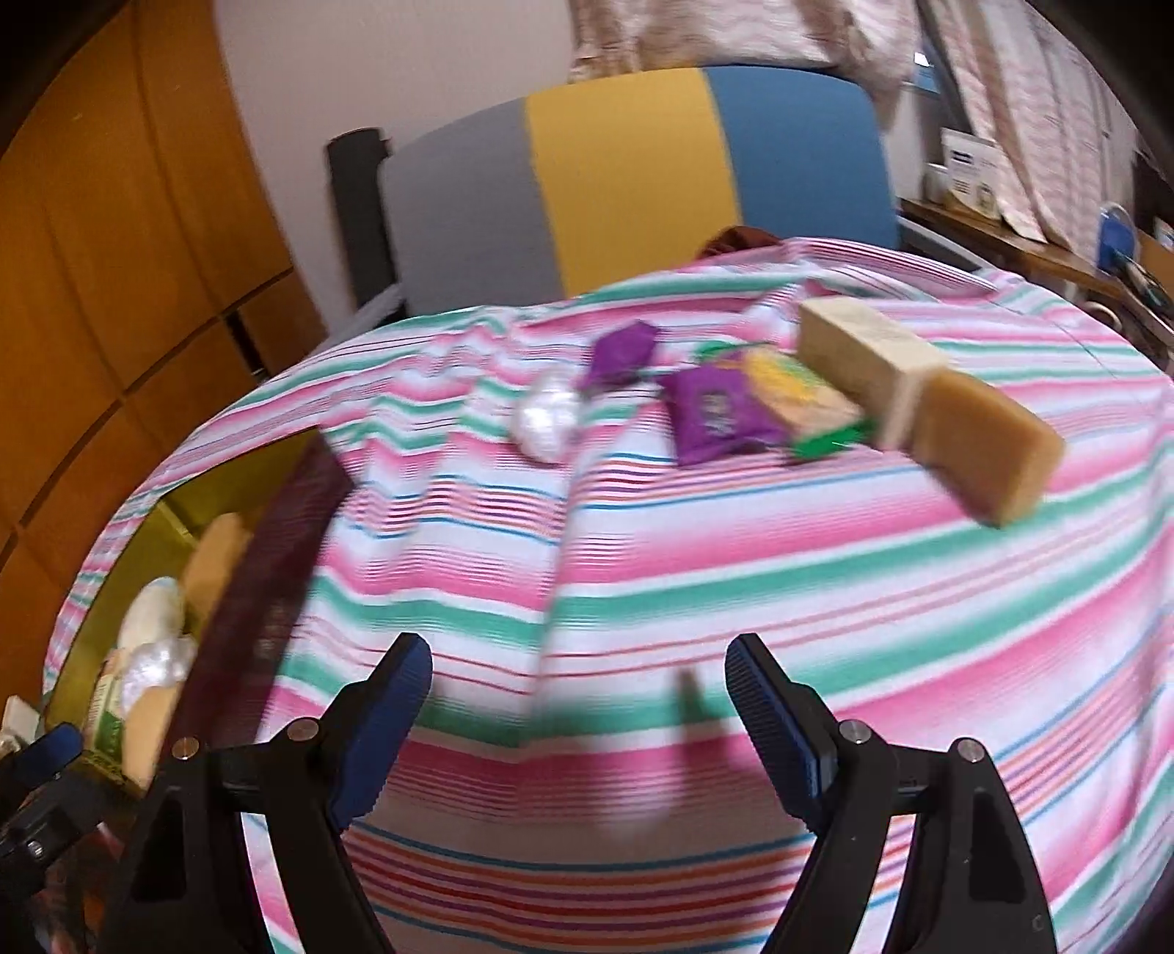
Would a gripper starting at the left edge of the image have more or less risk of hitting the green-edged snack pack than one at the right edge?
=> Less
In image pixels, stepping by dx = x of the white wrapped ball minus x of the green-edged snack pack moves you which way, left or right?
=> Left
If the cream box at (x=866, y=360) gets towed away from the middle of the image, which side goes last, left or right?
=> Left
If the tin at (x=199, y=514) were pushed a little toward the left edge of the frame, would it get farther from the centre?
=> Yes
